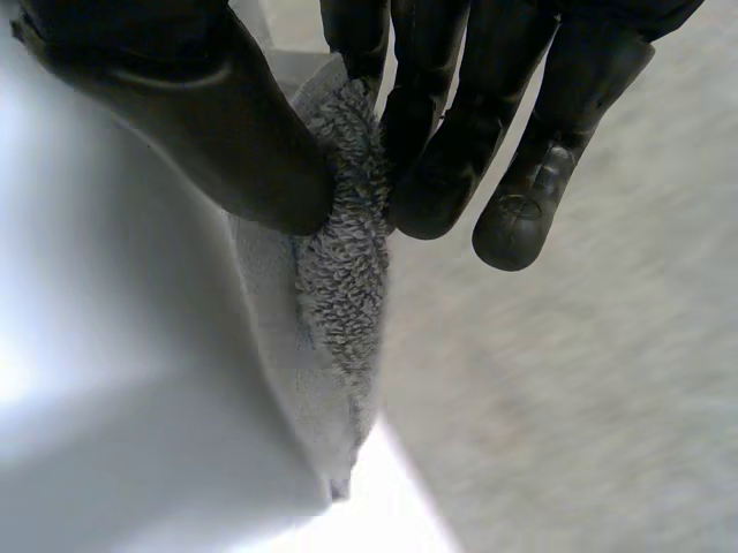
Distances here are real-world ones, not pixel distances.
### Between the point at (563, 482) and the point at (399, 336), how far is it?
Approximately 253 millimetres

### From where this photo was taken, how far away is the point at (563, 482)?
Approximately 522 millimetres

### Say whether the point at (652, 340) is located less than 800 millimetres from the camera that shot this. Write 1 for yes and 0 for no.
1

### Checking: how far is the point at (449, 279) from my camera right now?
Approximately 566 millimetres

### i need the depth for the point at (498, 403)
Approximately 547 millimetres

